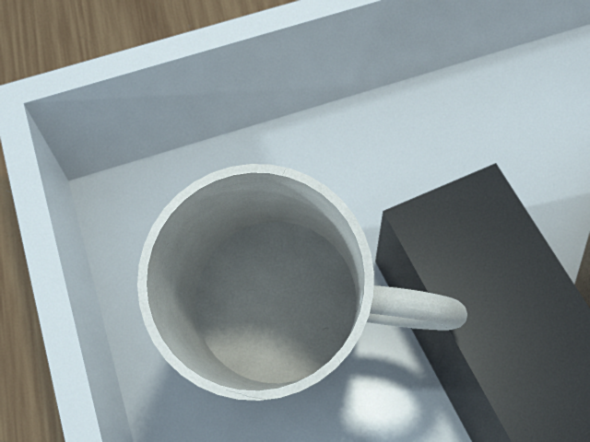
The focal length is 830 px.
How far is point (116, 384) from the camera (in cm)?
37.6
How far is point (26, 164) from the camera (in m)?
0.351
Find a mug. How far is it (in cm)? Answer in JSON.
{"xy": [266, 284], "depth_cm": 36.8}
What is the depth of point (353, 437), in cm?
37.0
